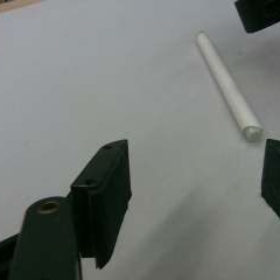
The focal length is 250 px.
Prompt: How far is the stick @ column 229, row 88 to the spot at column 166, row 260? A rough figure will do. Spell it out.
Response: Fourteen centimetres

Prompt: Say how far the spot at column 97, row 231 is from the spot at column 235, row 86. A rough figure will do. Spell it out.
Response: Seventeen centimetres

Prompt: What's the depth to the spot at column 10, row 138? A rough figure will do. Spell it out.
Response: Nineteen centimetres

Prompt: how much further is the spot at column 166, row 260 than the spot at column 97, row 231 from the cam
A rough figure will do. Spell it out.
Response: Five centimetres

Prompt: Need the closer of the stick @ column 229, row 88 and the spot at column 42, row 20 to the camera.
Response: The stick @ column 229, row 88

